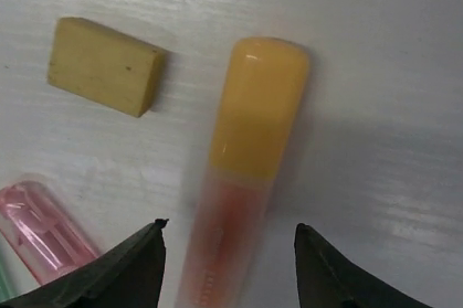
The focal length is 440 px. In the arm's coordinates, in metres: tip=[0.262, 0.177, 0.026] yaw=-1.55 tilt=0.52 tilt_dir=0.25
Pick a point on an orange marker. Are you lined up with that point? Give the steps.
Orange marker: pixel (241, 172)
Spot straight below the gripper: (228, 234)
Error right in the image ~ 0.004 m
Error up in the image ~ 0.024 m
Image right, in the arm's axes = (cos(yaw), sin(yaw)) = (cos(-1.55), sin(-1.55)) = (0.021, -1.000)
Image up, in the arm's axes = (-sin(yaw), cos(yaw)) = (1.000, 0.021)
Move = error right * image right + error up * image up = 0.004 * (0.021, -1.000) + 0.024 * (1.000, 0.021) = (0.024, -0.003) m
Goal = tip + move = (0.262, 0.177) + (0.024, -0.003) = (0.286, 0.174) m
Length of the move = sqrt(0.024**2 + (-0.003)**2) = 0.024 m
Lined up (within 0.02 m)? 0.024 >= 0.02, so no
